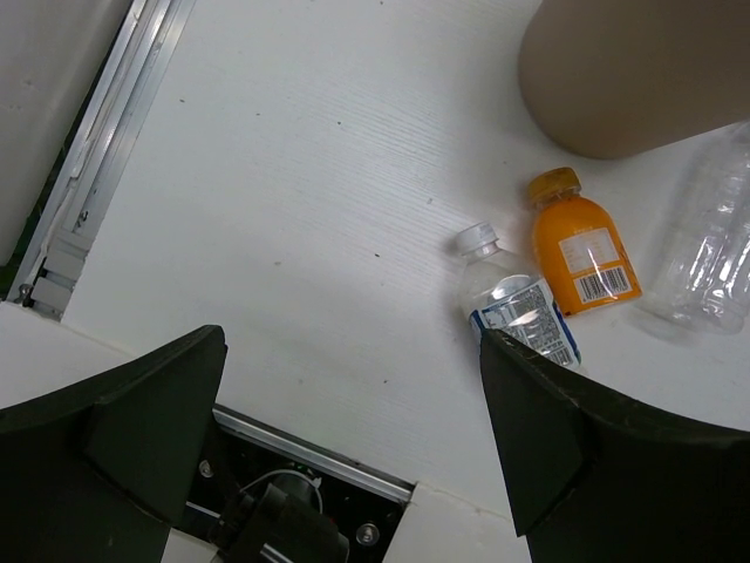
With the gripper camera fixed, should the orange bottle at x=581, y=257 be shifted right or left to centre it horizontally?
left

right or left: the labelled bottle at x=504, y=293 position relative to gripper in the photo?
right

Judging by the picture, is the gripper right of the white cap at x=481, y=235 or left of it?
left

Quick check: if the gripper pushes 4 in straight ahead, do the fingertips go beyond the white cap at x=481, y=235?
no

